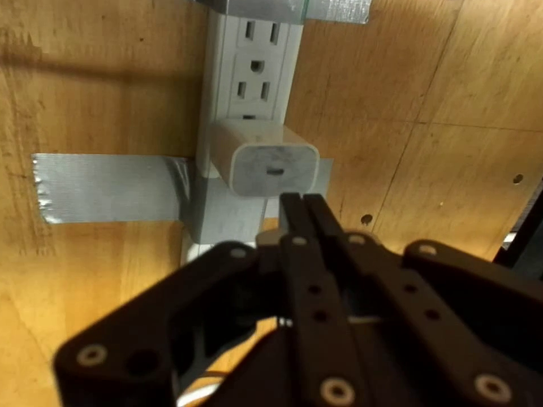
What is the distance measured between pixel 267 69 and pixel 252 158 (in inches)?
2.27

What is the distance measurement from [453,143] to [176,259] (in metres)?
0.222

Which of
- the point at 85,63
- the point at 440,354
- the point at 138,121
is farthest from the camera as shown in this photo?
the point at 138,121

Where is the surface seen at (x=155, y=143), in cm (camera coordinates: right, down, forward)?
(-7.0, -3.6, 24.8)

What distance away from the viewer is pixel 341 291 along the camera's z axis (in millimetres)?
127

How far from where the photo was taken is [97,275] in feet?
0.934

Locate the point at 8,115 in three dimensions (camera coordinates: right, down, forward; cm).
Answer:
(-14.2, -4.8, 21.4)

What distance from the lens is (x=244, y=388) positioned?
0.252ft

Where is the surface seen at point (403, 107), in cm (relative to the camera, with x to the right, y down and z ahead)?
(8.9, -6.5, 28.9)

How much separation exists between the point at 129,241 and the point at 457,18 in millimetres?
254

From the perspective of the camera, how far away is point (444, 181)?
33.7 cm

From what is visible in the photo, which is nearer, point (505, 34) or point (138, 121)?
point (138, 121)

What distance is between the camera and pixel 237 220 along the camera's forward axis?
0.841 ft

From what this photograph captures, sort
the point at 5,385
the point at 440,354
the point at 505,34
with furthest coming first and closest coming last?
the point at 5,385 > the point at 505,34 > the point at 440,354

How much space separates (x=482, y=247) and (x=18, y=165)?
0.383 metres

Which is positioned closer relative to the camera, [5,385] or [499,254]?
[5,385]

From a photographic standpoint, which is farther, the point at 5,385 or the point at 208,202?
the point at 5,385

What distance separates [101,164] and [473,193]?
0.290m

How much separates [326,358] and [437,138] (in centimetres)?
27.3

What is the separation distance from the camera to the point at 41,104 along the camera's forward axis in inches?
8.53

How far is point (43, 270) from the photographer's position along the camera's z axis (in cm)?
26.9

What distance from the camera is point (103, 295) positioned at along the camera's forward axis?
0.969 feet

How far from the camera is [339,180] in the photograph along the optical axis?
1.002ft
